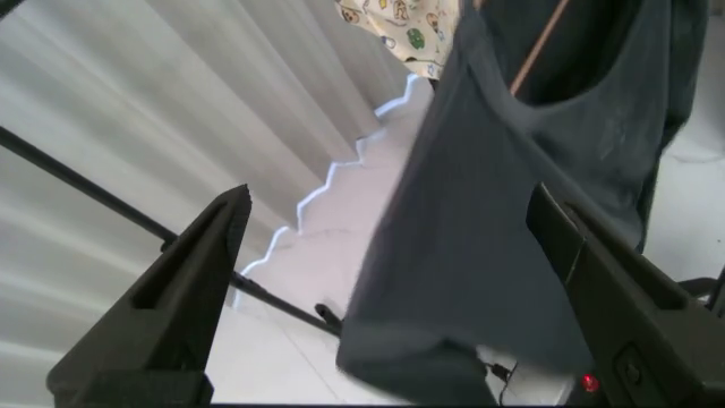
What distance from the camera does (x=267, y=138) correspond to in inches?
54.84

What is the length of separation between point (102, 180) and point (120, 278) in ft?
1.19

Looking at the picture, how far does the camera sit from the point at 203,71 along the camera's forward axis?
1.15 metres

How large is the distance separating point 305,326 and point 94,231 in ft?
2.46

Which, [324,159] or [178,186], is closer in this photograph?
[178,186]

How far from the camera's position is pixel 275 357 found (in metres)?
1.31

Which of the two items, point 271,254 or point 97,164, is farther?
point 271,254

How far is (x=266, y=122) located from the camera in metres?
1.36

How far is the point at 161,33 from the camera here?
1040 millimetres

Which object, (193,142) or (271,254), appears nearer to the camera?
(193,142)

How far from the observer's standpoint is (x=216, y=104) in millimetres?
1228

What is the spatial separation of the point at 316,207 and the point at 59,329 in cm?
98.2

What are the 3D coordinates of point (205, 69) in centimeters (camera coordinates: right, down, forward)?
(-48.9, -43.6, 115.6)

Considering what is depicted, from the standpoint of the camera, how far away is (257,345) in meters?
1.38

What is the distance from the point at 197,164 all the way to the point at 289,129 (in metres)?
0.37

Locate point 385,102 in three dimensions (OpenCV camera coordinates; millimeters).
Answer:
(119, -479, 1687)

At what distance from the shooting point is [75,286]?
1.15m

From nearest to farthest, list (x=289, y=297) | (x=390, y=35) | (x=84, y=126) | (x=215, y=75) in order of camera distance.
(x=390, y=35), (x=84, y=126), (x=215, y=75), (x=289, y=297)

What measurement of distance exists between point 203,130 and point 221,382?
35.93 inches

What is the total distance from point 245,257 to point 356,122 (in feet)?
2.46

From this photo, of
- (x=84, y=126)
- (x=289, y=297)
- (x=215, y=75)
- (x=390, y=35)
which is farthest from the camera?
(x=289, y=297)

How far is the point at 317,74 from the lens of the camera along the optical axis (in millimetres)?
1401

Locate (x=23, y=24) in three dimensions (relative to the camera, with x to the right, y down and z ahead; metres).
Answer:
(-0.789, -0.429, 0.848)
